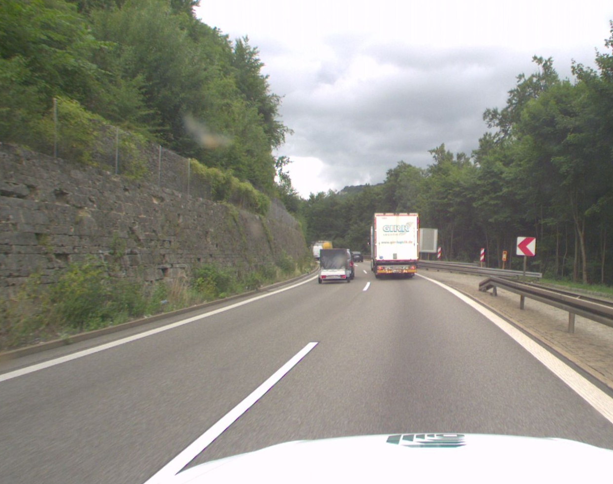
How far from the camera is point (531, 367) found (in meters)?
5.77

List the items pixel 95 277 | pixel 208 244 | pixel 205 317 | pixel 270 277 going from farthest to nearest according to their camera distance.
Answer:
pixel 270 277 > pixel 208 244 > pixel 205 317 > pixel 95 277

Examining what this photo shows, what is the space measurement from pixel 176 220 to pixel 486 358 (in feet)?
44.1

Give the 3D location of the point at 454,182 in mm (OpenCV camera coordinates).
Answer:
(14935, -5920, 45626)

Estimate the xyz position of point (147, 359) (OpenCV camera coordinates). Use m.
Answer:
(-2.26, 1.76, 7.95)

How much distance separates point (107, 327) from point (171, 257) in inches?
228

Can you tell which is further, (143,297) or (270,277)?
(270,277)

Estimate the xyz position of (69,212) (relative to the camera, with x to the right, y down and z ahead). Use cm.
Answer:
(-519, -65, 1265)

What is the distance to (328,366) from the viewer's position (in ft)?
21.8

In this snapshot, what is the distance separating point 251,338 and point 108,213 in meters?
6.79

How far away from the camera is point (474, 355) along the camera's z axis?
6.70 m

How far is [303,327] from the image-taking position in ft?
34.2

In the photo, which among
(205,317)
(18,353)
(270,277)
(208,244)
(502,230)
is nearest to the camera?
(18,353)

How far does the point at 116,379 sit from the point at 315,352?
265cm

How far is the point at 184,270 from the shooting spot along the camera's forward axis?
682 inches

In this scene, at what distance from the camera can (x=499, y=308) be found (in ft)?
39.1

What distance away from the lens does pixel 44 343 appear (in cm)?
969

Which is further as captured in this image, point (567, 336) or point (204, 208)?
point (204, 208)

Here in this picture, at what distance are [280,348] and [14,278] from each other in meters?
5.60

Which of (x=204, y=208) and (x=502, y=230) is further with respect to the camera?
(x=502, y=230)

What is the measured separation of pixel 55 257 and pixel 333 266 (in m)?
14.5

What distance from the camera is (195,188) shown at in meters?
22.4

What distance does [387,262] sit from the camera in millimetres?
26906
